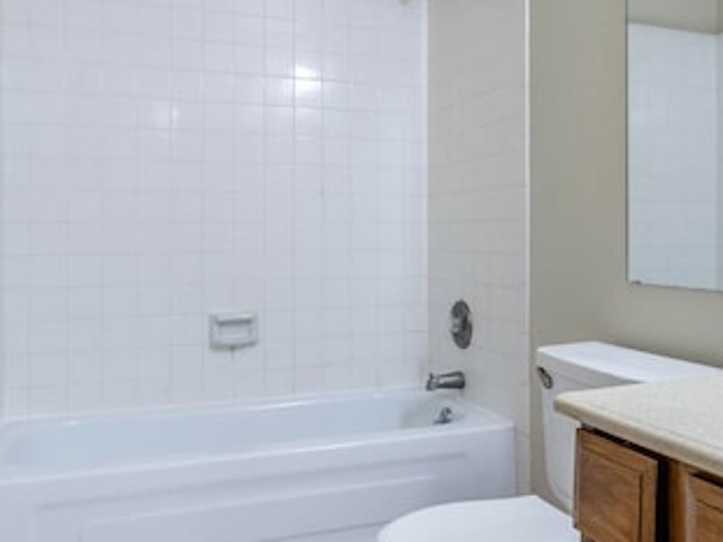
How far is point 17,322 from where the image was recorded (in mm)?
2837

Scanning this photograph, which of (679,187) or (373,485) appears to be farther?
(373,485)

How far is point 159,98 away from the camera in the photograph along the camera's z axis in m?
2.97

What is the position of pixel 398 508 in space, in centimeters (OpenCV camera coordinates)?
(12, 74, 238)

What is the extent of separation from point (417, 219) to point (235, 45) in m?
0.94

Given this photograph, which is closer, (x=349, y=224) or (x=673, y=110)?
(x=673, y=110)

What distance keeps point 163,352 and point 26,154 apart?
803 millimetres

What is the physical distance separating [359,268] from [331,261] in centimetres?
12

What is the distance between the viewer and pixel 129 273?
9.63 ft

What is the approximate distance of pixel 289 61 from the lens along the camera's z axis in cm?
308

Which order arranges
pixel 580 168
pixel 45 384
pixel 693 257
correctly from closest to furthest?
pixel 693 257 → pixel 580 168 → pixel 45 384

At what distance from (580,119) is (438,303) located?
120 cm

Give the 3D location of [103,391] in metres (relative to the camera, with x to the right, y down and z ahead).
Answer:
(-0.89, 0.43, 2.90)

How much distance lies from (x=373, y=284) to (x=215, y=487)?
1.15 meters

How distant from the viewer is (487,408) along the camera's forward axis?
2613mm

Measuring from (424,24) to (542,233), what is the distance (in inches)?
52.5

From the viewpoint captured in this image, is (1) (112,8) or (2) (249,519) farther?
(1) (112,8)

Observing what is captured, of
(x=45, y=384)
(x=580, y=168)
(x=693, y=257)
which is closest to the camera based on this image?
(x=693, y=257)

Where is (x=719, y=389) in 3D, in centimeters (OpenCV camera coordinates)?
(49, 16, 98)

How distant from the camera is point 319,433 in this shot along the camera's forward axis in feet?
9.86

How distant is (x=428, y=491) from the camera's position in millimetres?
2404

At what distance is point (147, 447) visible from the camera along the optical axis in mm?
2873

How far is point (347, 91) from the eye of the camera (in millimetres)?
3122
